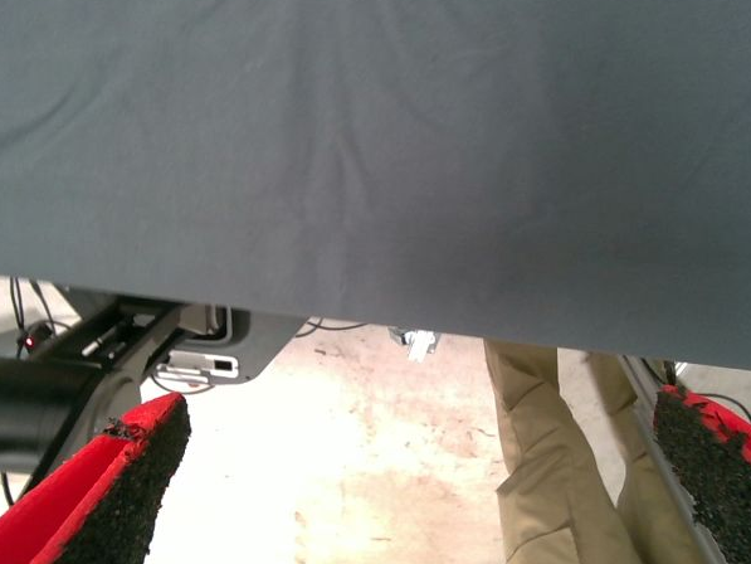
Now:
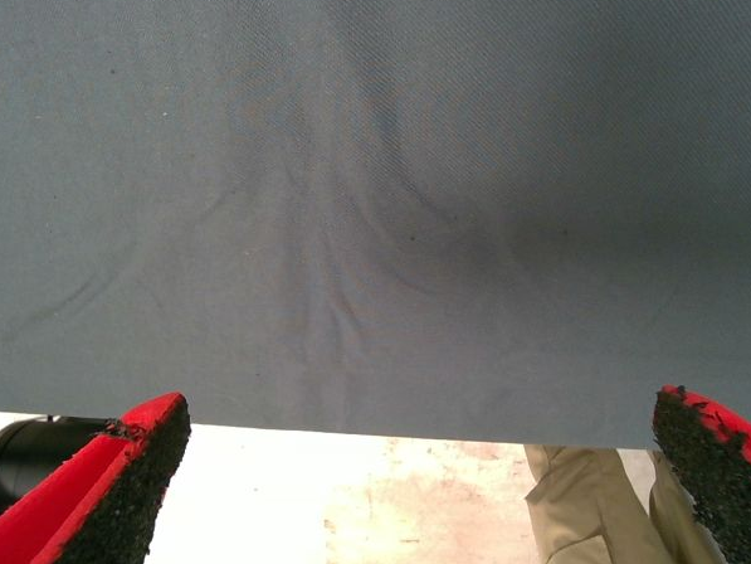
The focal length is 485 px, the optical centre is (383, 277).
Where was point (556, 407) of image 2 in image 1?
[570, 296]
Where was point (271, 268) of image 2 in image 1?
[274, 90]
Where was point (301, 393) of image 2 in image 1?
[294, 261]
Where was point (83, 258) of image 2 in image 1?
[63, 62]
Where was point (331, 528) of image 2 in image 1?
[302, 521]
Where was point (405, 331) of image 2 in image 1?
[416, 185]
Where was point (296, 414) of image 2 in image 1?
[286, 290]
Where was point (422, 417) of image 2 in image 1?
[424, 301]
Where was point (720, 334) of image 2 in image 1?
out of view
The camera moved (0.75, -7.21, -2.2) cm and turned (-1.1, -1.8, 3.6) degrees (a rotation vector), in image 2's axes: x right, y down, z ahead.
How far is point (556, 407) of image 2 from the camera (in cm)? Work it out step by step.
In image 1: (570, 296)
Lens distortion: small
Without the rotation = (570, 296) rotated by (1.1, 1.8, -3.6) degrees = (588, 274)
Shift in y = 274 - 407 = -133 px
Pixels from centre = 274 - 277 = -3 px
Depth = (focal length · move down - pixels from centre · move ahead) / shift = (485 · (-7.21) - (-3) · (-2.2)) / (-133) = (-3496.85 - 6.6) / (-133) = -3503.45 / (-133) = 26.3 cm
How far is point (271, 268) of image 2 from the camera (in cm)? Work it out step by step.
In image 1: (274, 90)
Lens distortion: small
Without the rotation = (274, 90) rotated by (1.1, 1.8, -3.6) degrees = (277, 87)
Shift in y = 87 - 268 = -181 px
Pixels from centre = 87 - 277 = -190 px
Depth = (focal length · move down - pixels from centre · move ahead) / shift = (485 · (-7.21) - (-190) · (-2.2)) / (-181) = (-3496.85 - 418) / (-181) = -3914.85 / (-181) = 21.6 cm
